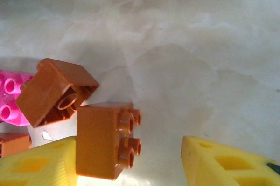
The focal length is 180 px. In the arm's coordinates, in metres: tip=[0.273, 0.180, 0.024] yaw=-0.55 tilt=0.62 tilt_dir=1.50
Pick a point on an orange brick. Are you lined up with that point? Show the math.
Orange brick: at (103, 142)
Where the gripper would land, going straight down: (131, 145)
Error right in the picture ≈ -0.008 m
Error up in the picture ≈ 0.006 m
Picture right, in the arm's axes = (cos(yaw), sin(yaw)) = (cos(-0.55), sin(-0.55)) = (0.853, -0.523)
Picture up, in the arm's axes = (-sin(yaw), cos(yaw)) = (0.523, 0.853)
Move = error right × picture right + error up × picture up = -0.008 × (0.853, -0.523) + 0.006 × (0.523, 0.853) = (-0.004, 0.009) m
Target = tip + move = (0.273, 0.180) + (-0.004, 0.009) = (0.269, 0.189) m
Distance to move = √((-0.004)² + 0.009²) = 0.010 m
Lined up (within 0.02 m)? 0.010 < 0.02, so yes
